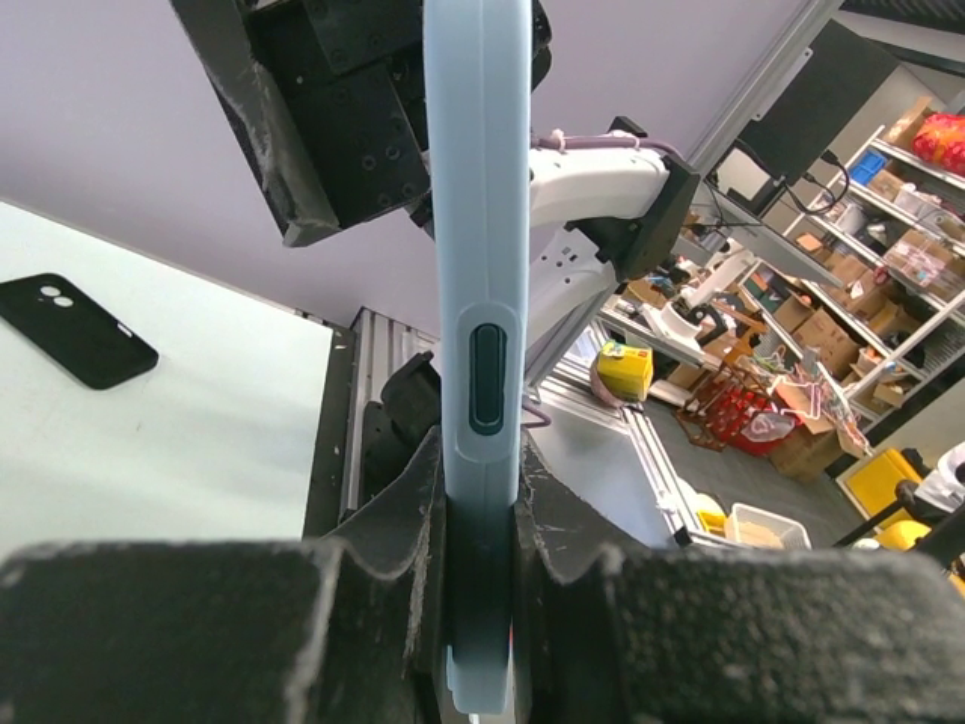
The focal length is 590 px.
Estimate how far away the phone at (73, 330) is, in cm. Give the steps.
Physical size ≈ 15.6 cm
Endpoints: (13, 280), (132, 378)
Size in pixels = √((132 − 13)² + (378 − 280)²) = 154 px
Depth = focal length × physical size / size in pixels = 590 × 15.6 / 154 = 59.8 cm
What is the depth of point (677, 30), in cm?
70.8
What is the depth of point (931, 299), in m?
3.57
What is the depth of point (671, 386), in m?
3.51
